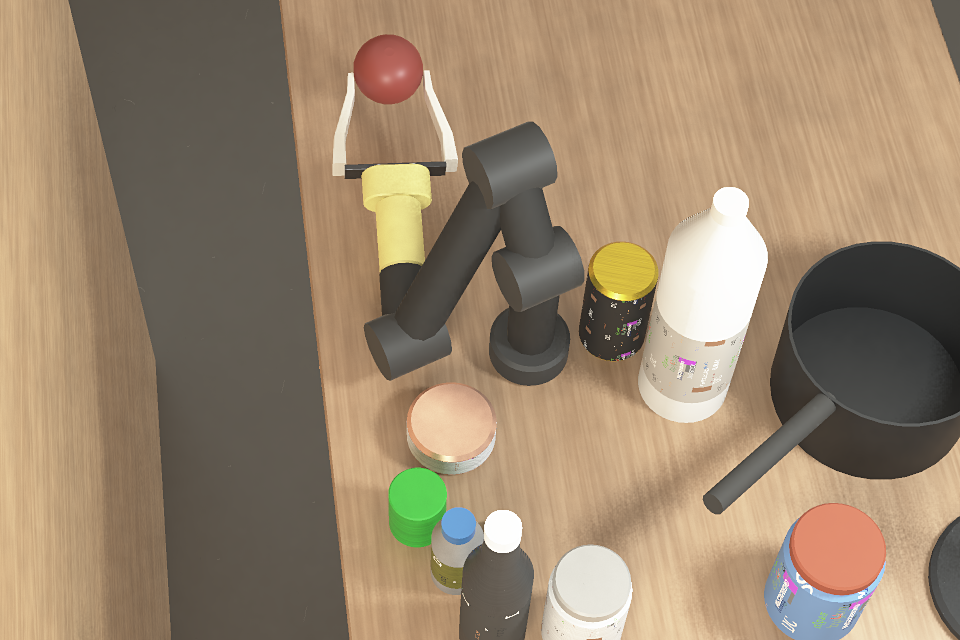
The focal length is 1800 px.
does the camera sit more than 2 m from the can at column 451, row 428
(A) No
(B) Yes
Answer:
(A) No
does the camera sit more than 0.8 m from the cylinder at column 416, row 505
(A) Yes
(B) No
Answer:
(A) Yes
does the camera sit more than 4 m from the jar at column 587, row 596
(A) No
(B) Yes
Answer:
(A) No
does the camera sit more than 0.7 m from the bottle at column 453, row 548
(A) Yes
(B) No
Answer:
(A) Yes
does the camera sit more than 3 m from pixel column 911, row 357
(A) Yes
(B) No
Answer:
(B) No
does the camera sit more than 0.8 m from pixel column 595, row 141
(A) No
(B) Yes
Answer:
(B) Yes
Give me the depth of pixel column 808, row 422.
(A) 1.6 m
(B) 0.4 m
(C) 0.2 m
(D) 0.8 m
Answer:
(A) 1.6 m
